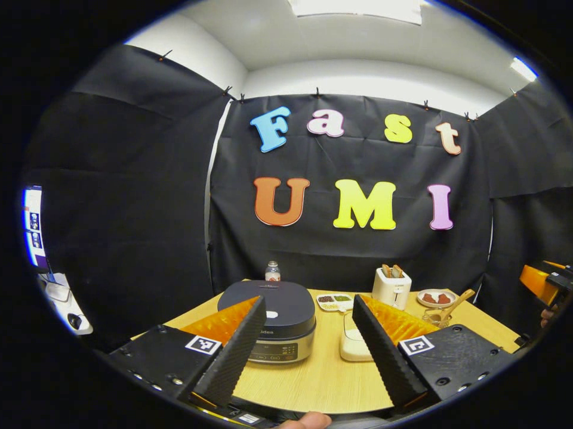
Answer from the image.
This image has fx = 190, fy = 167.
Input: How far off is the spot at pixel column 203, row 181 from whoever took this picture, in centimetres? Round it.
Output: 108 cm
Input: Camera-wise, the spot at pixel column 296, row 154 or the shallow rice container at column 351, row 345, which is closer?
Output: the shallow rice container at column 351, row 345
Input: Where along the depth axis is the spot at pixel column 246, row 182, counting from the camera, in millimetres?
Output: 1124 mm
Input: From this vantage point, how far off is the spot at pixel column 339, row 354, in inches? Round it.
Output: 14 in
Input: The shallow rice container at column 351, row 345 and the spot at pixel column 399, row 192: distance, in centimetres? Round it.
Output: 91 cm
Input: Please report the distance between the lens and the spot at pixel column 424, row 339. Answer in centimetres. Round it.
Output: 5 cm
